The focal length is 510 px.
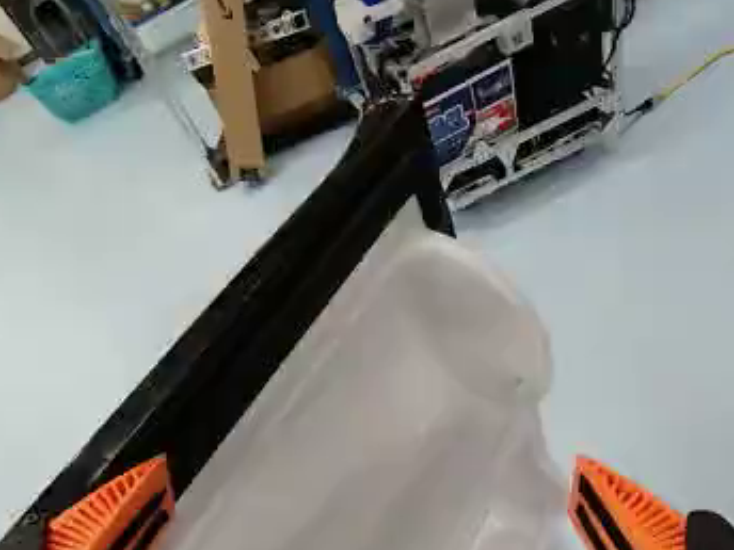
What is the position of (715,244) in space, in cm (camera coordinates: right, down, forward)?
(77.7, -6.5, 115.6)

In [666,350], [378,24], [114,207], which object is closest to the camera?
[666,350]

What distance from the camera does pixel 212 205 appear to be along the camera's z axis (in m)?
2.124

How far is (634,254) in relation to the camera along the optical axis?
120.8cm

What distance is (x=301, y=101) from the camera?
2134 millimetres

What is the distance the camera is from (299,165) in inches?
82.46

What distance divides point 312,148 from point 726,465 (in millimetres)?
1784

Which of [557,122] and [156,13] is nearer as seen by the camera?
[557,122]

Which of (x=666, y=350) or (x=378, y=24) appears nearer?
(x=666, y=350)

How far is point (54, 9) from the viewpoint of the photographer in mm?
3796

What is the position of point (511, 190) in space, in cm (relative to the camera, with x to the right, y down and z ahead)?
(41.7, -23.6, 153.7)

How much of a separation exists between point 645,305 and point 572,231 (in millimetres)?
304

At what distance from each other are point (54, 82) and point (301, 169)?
250.6cm

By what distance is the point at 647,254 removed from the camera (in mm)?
1196

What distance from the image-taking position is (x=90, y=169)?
2952 mm

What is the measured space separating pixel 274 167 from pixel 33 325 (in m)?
1.117

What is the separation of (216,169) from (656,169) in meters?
1.596

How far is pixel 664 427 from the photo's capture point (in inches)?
34.73

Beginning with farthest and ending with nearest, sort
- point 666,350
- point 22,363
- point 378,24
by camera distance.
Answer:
1. point 22,363
2. point 378,24
3. point 666,350

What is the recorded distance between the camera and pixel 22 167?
3456 millimetres

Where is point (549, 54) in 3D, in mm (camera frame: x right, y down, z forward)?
(441, -524, 1333)

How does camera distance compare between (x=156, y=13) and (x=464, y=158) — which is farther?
(x=156, y=13)

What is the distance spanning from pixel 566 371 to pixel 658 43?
1382mm
